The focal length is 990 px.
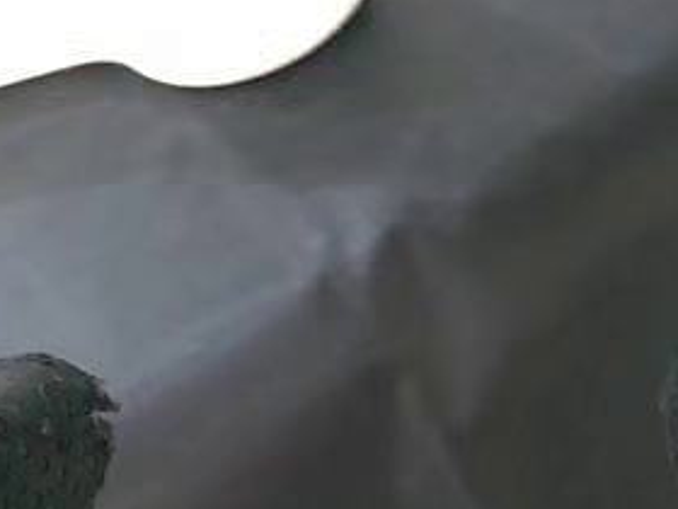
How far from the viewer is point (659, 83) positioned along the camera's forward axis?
0.214 m

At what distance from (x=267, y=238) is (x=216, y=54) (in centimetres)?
4.7

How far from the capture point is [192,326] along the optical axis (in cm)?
19.1

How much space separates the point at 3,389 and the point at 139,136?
0.146m

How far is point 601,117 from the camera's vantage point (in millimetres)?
209

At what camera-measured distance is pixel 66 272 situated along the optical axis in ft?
0.667

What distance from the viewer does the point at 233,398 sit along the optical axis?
0.611 feet

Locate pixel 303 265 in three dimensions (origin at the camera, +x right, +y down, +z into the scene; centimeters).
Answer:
(-0.7, 0.2, 19.6)

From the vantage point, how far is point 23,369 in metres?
0.091

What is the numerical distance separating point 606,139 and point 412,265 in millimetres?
50

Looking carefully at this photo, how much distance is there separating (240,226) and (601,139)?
78mm

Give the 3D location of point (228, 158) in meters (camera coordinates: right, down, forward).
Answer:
(-0.024, -0.021, 0.215)

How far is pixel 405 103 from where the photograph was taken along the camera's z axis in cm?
21.7

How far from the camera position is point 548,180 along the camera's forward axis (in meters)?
0.205

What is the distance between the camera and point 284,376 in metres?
0.189

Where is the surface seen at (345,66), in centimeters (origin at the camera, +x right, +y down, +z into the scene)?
(0.1, -4.2, 22.7)

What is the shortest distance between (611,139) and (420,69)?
0.146 ft
